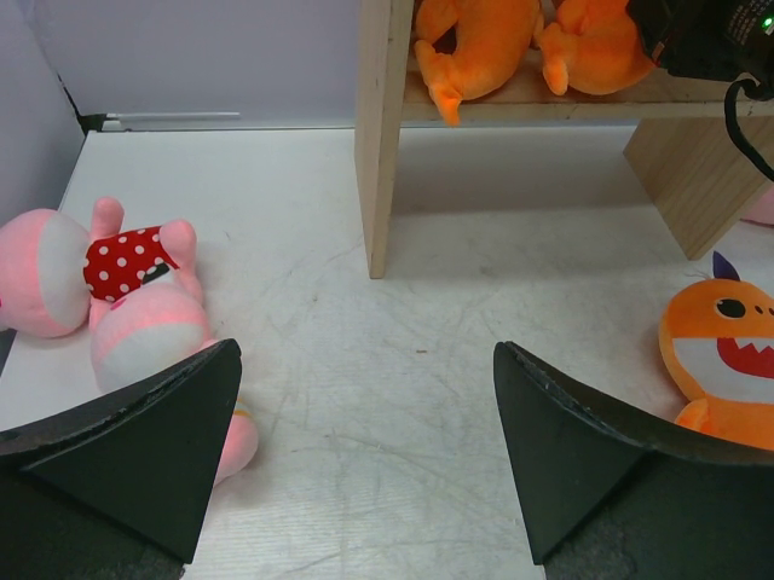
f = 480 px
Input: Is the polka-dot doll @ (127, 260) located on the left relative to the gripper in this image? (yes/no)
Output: yes
